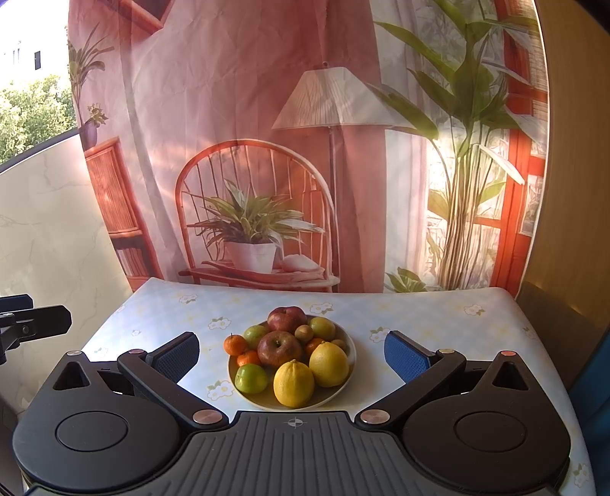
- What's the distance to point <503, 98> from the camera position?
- Around 15.1 inches
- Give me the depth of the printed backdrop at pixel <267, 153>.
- Around 22.4 inches
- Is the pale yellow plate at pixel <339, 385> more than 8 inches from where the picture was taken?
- Yes
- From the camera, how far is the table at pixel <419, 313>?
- Around 19.5 inches
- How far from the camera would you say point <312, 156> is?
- Around 21.9 inches
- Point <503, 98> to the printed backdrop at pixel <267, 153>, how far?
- Around 20.8 inches
